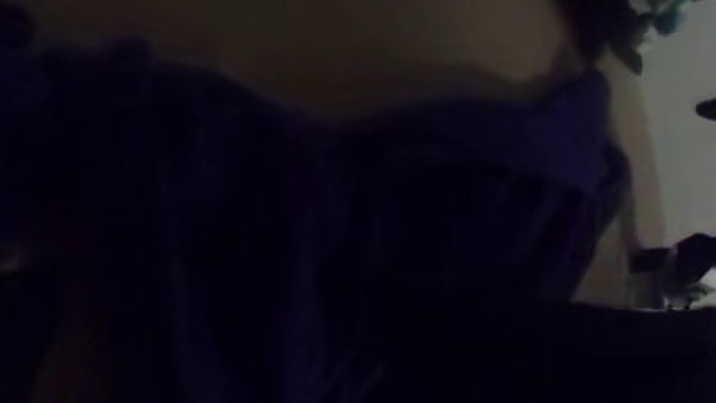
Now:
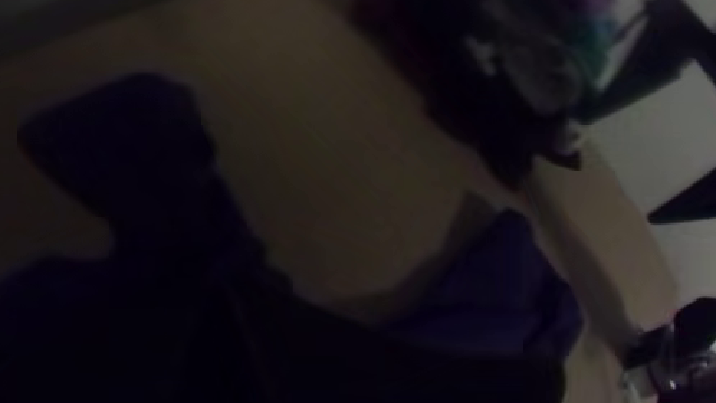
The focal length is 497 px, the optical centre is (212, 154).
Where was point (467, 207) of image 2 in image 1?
[561, 56]
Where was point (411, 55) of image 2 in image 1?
out of view
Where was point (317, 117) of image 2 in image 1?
out of view
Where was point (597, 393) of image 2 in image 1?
[613, 278]
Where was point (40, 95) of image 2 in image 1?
out of view
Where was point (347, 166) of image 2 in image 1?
out of view
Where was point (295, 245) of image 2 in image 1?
[461, 3]
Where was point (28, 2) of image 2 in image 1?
out of view
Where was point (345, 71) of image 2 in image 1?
out of view
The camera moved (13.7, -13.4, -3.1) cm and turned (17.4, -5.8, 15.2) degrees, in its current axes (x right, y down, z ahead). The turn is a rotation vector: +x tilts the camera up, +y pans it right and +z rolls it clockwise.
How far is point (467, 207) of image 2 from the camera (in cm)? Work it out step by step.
Match in image 1: (561, 56)
Lens distortion: too large to triangulate
Estimated depth ≈ 44.6 cm
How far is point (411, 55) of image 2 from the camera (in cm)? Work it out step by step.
Match in image 1: out of view, so can't triangulate
Estimated depth ≈ 52.3 cm
